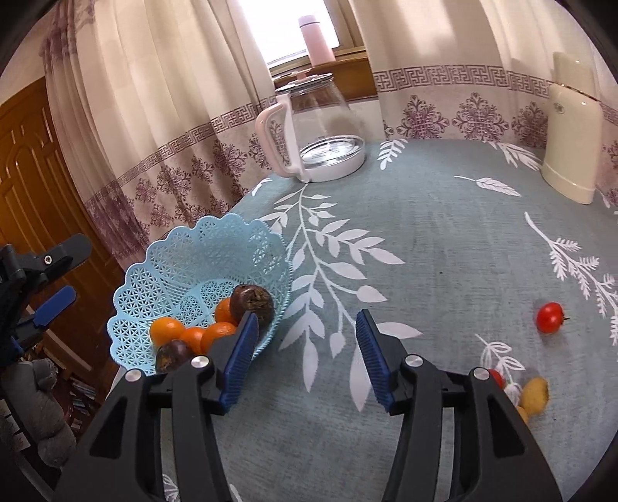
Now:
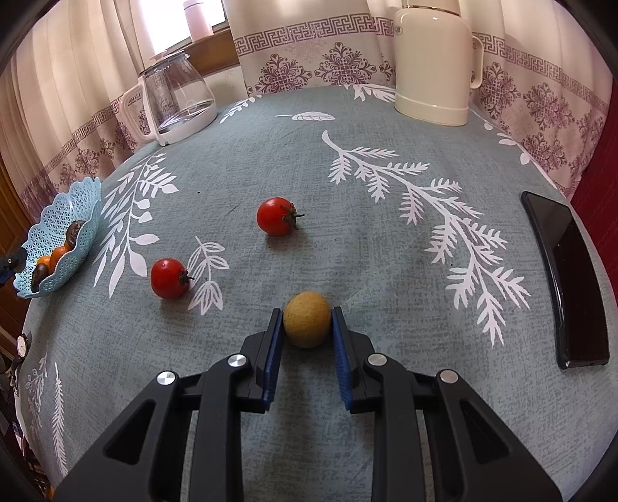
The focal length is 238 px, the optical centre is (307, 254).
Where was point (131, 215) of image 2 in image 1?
[332, 284]
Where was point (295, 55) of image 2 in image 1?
[433, 99]
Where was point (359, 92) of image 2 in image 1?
[508, 154]
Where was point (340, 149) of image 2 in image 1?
[548, 239]
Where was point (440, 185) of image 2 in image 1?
[608, 281]
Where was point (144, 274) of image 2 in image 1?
hidden
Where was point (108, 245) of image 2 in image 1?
[308, 326]
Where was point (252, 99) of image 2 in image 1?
[399, 143]
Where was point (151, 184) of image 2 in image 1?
[340, 241]
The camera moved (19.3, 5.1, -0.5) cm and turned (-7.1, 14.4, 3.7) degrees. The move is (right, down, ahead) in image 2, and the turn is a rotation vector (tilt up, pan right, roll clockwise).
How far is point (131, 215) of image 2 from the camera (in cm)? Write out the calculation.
In image 1: (332, 284)
Lens distortion: too large to triangulate
Depth ~ 24.4 cm
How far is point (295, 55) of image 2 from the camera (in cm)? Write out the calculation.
In image 1: (433, 99)
Lens distortion: too large to triangulate
Depth ~ 42.1 cm
